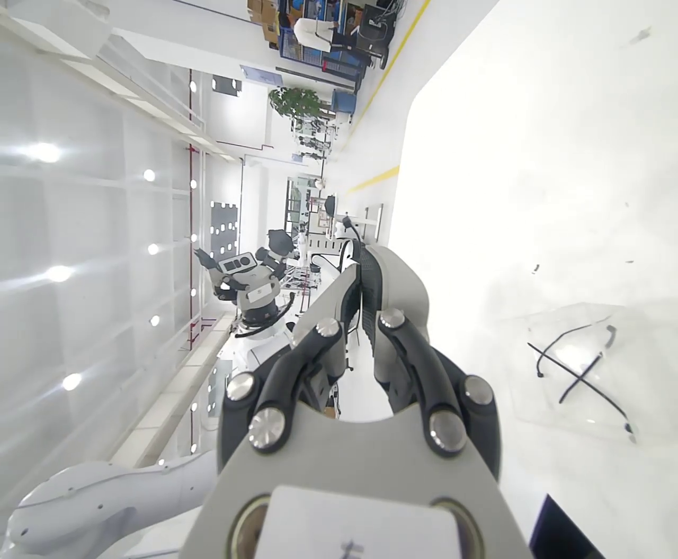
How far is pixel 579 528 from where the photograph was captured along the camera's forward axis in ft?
0.660

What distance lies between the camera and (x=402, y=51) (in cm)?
266.3

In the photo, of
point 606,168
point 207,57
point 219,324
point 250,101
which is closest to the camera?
point 606,168

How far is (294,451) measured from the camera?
56 millimetres

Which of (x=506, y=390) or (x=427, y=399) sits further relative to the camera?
(x=506, y=390)

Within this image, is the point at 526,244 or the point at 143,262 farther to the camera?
the point at 143,262

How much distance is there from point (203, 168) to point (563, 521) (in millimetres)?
8511

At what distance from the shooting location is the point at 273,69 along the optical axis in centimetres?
410.4

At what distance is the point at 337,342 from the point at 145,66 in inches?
283.44

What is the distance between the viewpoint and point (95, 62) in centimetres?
354.6

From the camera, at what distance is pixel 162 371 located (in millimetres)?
5598

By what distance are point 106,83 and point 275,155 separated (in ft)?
10.940

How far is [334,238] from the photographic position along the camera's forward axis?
358.3 cm

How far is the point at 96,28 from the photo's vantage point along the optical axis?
3.350 m

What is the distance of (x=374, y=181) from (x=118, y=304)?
5.532 meters

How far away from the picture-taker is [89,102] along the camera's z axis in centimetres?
407.7

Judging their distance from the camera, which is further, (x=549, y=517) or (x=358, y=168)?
(x=358, y=168)

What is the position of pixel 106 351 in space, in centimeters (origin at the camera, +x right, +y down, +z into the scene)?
(-475.8, 170.0, 444.4)

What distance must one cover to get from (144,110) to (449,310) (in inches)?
289.46

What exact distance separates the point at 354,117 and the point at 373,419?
5.123 m

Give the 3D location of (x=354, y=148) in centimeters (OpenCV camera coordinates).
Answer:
(-10.5, -222.6, 462.8)

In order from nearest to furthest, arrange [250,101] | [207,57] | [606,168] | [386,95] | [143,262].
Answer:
1. [606,168]
2. [386,95]
3. [207,57]
4. [143,262]
5. [250,101]

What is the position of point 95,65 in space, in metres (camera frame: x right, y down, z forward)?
(-4.031, -2.993, 3.560)
